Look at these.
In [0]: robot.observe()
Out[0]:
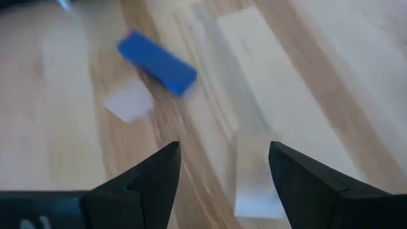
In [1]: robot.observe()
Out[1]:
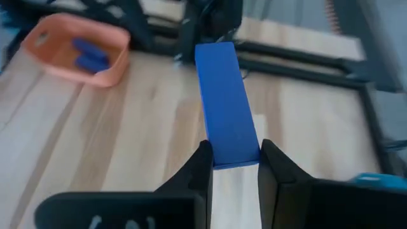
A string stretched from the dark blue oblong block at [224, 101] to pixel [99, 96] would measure 14.3 inches.
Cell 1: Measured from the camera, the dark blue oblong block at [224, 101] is 4.7 inches away.
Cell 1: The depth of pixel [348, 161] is 16.3 inches.
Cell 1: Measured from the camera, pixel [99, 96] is 16.0 inches away.
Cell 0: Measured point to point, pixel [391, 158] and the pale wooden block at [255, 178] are 4.3 inches apart.
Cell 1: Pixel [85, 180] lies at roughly 13.0 inches from the camera.
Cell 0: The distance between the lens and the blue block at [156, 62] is 7.5 inches.
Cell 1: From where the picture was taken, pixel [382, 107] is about 18.8 inches away.
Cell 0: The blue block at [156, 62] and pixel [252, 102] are 3.8 inches apart.
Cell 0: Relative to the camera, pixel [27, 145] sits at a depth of 7.3 inches.
